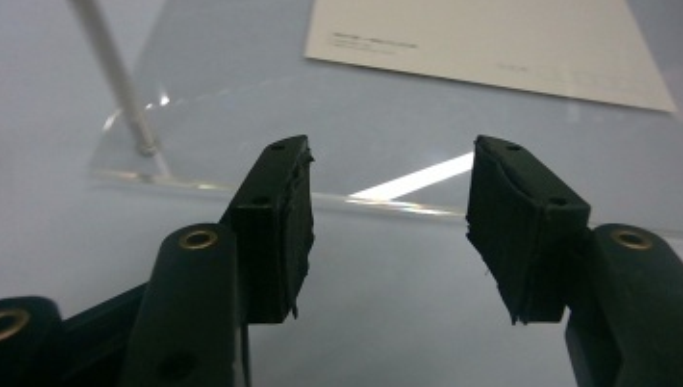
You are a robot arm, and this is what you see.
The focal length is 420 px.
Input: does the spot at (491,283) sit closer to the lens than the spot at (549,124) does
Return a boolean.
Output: True
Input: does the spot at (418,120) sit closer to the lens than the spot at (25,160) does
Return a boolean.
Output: False
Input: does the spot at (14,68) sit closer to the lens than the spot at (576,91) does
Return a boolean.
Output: True
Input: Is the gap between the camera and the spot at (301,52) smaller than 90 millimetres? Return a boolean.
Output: False
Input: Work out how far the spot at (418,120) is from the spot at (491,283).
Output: 76 millimetres
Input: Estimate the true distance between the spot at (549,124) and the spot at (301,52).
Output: 120 millimetres
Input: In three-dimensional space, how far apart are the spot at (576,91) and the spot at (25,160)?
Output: 235 millimetres
